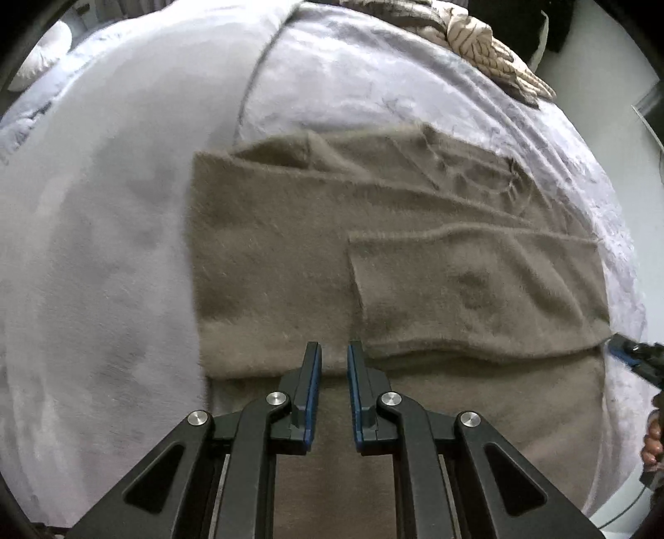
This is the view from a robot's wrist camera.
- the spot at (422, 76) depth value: 24.2 cm
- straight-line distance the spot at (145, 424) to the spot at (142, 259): 10.5 cm
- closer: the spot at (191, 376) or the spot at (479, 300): the spot at (191, 376)
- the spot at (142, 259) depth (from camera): 13.1 cm
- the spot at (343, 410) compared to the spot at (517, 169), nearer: the spot at (343, 410)
